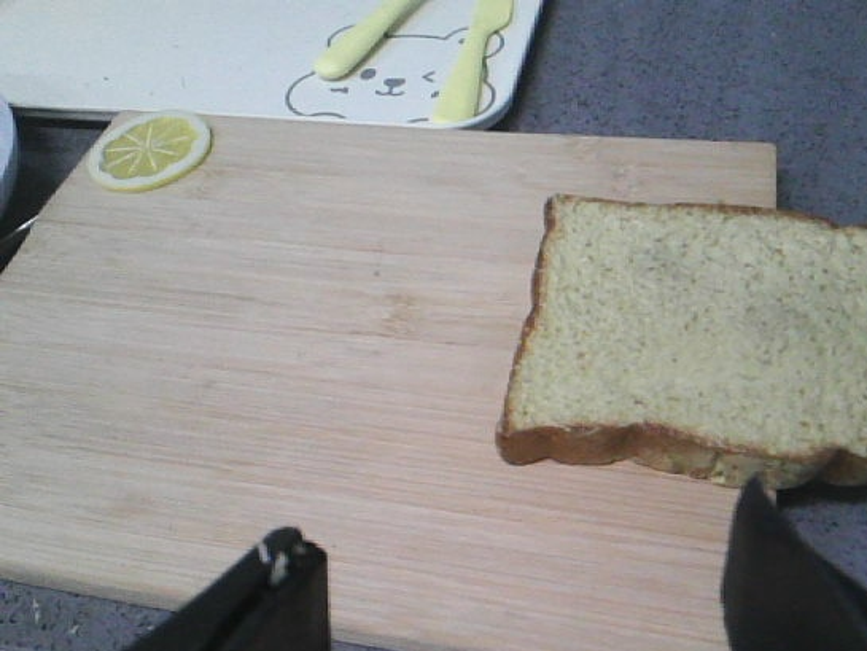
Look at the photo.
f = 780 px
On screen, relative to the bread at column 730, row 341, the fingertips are lower.
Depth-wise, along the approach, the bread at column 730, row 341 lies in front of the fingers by 15.1 centimeters.
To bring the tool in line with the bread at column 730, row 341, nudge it right.
